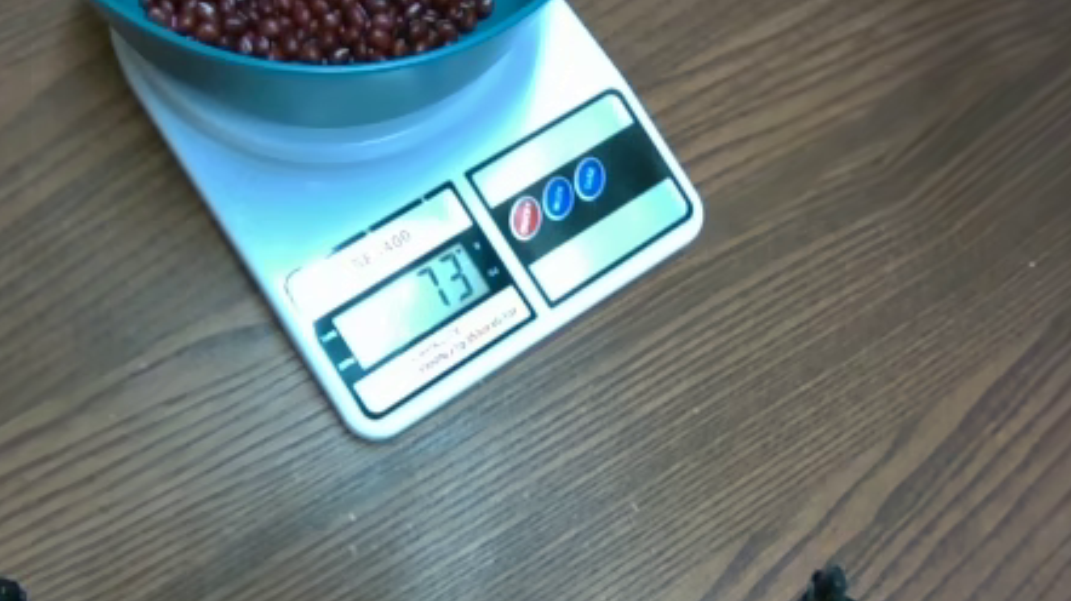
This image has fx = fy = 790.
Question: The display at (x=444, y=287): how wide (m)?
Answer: Roughly 0.020 m.

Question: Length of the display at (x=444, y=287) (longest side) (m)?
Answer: Roughly 0.050 m.

